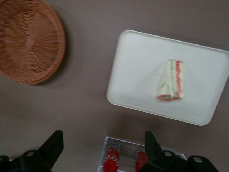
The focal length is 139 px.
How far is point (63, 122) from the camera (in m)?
0.56
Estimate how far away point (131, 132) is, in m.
0.53
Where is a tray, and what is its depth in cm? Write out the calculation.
Pixel: (136, 71)
Opposite edges: (160, 115), (177, 40)
Size in the image = √((177 - 160)² + (115 - 40)²) = 77 px
True size ≈ 26.5 cm
Depth = focal length × true size / size in the image = 139 × 26.5 / 77 = 47.8 cm
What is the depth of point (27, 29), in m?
0.50
